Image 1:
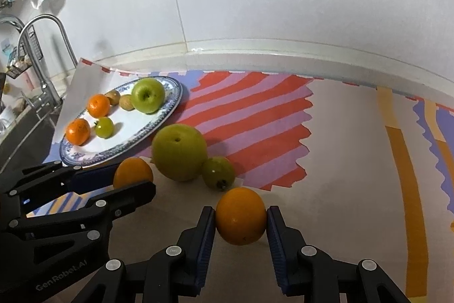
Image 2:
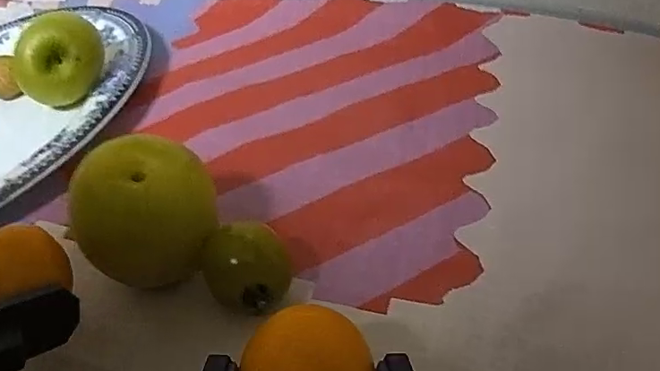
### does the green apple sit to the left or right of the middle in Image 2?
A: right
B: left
B

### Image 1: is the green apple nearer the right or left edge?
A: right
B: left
B

